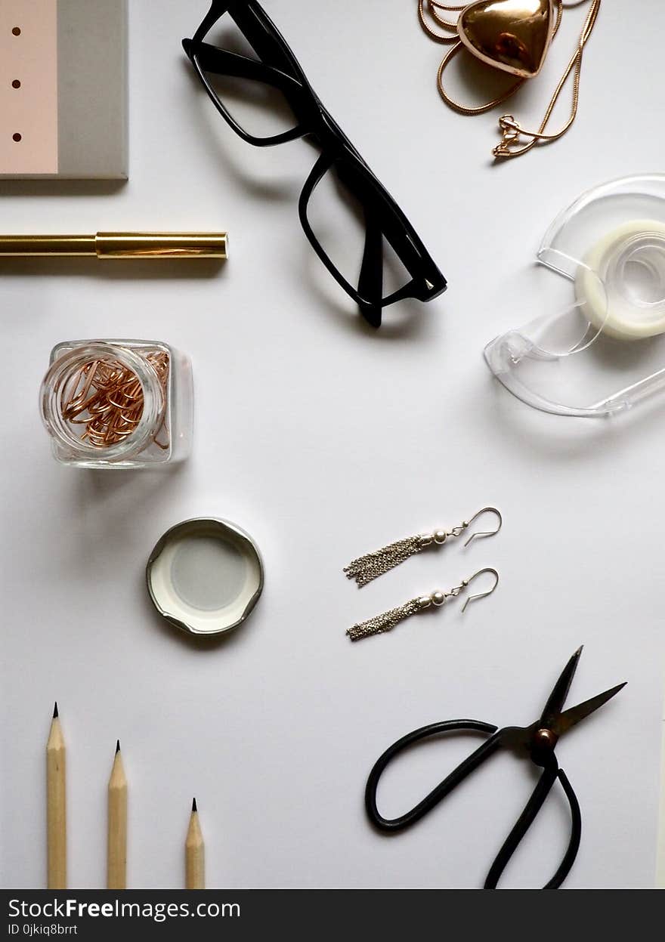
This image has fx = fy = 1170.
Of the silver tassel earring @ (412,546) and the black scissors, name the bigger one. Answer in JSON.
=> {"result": "black scissors"}
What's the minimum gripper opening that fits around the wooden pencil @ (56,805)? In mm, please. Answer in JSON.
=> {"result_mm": 7}
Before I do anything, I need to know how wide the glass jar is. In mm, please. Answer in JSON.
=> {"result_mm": 54}
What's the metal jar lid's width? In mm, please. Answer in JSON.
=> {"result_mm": 44}
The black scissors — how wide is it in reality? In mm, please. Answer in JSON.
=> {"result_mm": 68}
